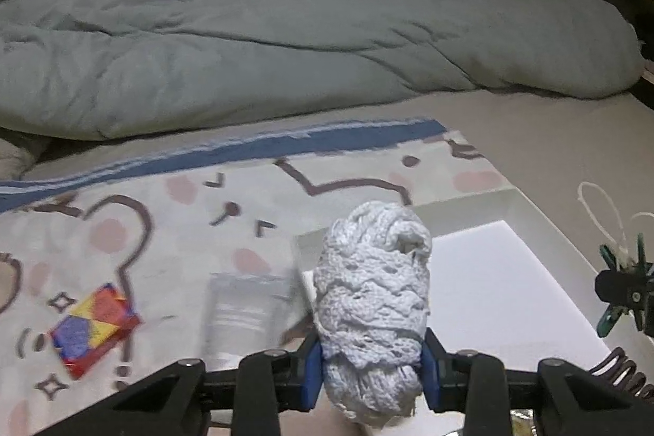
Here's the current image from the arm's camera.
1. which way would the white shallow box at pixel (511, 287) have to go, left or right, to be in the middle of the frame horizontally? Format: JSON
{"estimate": "left"}
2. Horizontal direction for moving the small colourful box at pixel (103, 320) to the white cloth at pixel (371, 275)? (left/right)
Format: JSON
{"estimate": "right"}
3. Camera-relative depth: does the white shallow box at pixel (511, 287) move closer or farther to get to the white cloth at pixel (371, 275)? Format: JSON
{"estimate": "closer"}
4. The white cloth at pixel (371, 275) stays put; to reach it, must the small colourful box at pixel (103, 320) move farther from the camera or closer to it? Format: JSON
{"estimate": "closer"}
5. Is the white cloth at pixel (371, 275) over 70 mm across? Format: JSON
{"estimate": false}
